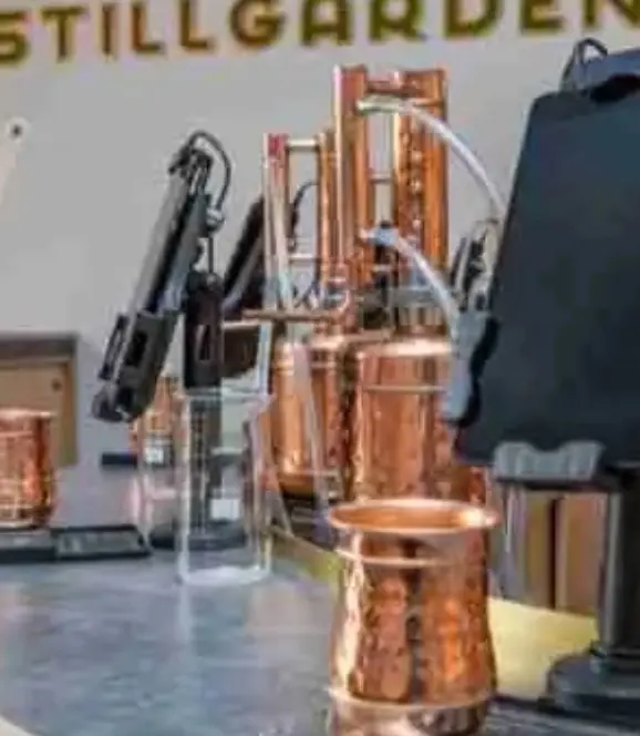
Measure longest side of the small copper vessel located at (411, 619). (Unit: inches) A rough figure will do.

6

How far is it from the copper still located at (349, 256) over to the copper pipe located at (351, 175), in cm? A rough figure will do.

8

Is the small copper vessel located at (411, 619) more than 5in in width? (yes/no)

No

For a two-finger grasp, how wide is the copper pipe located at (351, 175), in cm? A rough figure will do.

3

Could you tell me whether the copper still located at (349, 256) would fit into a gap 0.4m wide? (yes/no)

Yes

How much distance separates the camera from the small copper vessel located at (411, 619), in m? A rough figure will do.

1.62

